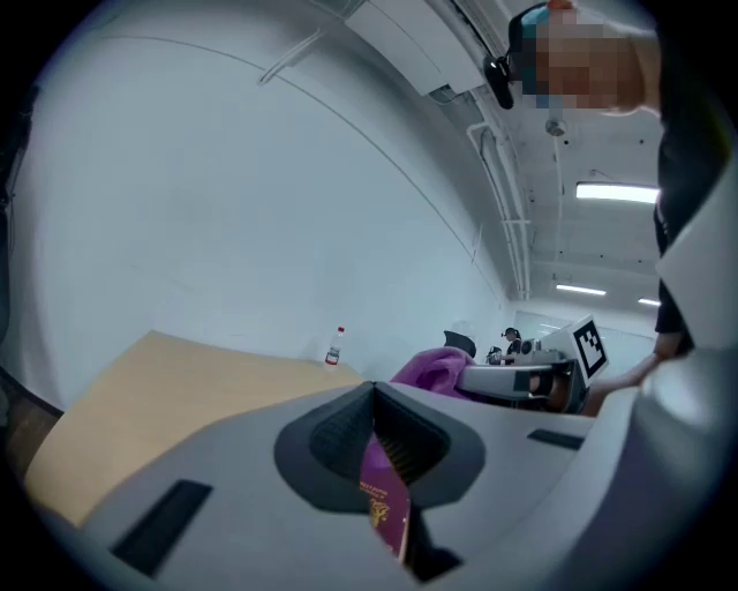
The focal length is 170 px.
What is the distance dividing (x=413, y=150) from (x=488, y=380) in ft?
5.517

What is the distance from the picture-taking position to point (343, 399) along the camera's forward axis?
0.286 ft

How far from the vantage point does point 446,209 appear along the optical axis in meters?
1.556

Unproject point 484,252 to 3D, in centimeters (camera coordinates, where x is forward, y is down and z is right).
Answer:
(231.2, -66.1, 176.9)

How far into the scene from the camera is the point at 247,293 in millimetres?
681

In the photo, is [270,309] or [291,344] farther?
[291,344]

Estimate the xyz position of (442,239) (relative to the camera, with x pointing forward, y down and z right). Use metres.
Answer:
(1.553, -0.540, 0.710)

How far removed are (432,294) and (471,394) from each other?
4.950ft

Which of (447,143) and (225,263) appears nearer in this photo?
(225,263)

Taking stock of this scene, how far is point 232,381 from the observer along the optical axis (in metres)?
0.451

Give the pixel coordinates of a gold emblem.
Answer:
(377, 511)

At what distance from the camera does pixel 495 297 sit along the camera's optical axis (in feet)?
9.711

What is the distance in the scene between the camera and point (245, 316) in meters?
0.684

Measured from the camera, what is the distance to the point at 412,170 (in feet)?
3.931

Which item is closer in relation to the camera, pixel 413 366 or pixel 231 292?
pixel 413 366

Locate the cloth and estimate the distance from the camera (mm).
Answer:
[431,369], 145 mm

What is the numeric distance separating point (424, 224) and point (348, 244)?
0.774 m

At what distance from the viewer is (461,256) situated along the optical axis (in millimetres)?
1844

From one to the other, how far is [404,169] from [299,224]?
3.094 ft
